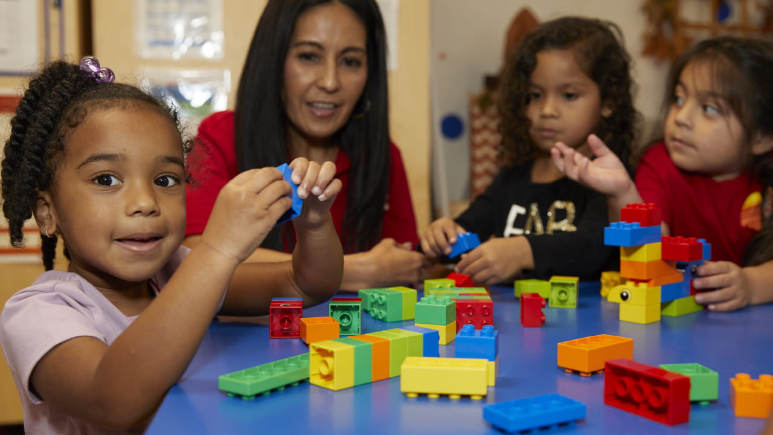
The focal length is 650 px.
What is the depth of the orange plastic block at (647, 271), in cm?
96.5
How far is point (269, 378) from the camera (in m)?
0.598
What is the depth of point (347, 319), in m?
0.826
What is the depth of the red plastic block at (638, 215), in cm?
97.5
